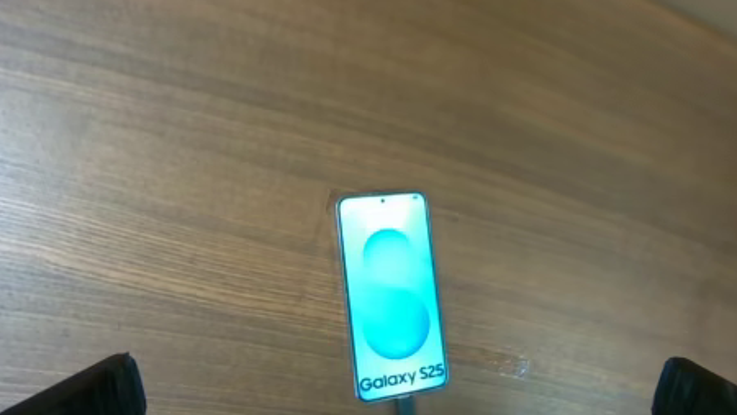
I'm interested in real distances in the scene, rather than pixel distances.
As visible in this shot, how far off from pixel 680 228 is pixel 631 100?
0.130m

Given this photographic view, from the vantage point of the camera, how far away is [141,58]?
369mm

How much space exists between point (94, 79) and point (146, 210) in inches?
3.67

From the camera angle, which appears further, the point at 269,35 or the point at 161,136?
the point at 269,35

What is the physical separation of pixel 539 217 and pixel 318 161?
0.191 metres

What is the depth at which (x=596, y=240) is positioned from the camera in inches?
17.85

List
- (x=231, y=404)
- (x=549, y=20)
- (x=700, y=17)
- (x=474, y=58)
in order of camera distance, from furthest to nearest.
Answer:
(x=700, y=17) > (x=549, y=20) > (x=474, y=58) > (x=231, y=404)

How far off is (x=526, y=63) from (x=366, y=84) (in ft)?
0.497

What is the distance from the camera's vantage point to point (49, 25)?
1.169 feet

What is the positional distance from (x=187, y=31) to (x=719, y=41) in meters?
0.527

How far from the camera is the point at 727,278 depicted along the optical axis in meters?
0.491

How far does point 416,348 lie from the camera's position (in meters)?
0.389

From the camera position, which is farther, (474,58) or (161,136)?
(474,58)

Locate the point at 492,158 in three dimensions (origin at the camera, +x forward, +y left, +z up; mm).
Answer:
(435, -103, 41)

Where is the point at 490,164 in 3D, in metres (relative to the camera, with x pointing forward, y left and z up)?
(0.433, -0.101, 0.035)

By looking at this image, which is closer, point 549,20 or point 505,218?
point 505,218

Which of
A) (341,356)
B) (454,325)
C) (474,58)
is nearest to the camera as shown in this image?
(341,356)

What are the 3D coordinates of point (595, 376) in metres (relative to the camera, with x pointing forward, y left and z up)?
(0.434, -0.190, -0.142)

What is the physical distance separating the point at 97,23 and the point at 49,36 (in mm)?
30

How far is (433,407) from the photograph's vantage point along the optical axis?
1.284 ft

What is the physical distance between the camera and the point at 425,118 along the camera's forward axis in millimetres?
422

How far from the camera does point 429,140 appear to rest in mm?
421

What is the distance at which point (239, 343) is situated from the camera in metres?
0.361
